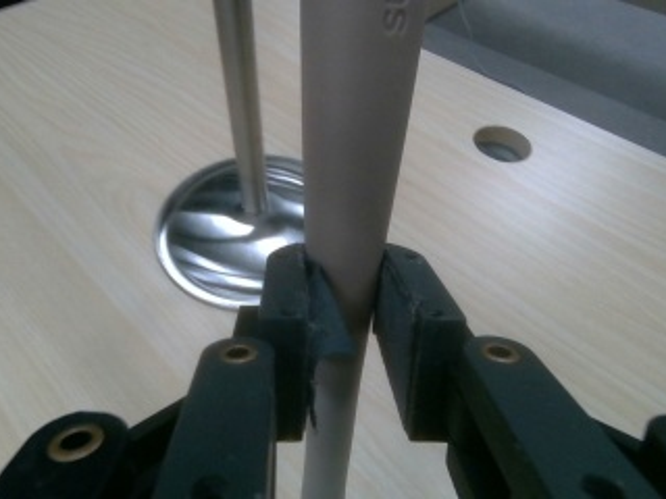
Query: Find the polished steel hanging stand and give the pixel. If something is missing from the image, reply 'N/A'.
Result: 248,125
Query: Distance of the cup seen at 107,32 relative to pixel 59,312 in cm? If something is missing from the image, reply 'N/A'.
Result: N/A
